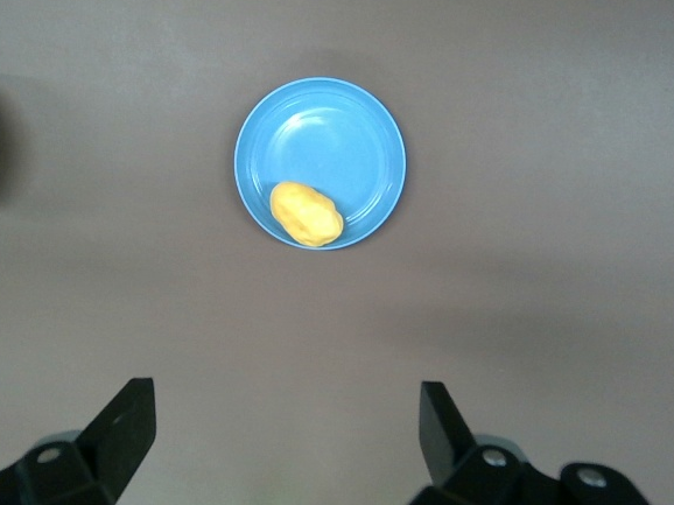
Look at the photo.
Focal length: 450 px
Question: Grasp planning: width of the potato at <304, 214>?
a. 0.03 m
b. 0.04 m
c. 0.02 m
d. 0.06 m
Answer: d

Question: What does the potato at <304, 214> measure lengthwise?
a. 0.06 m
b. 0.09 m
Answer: b

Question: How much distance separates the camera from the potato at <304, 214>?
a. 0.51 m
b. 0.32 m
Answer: a

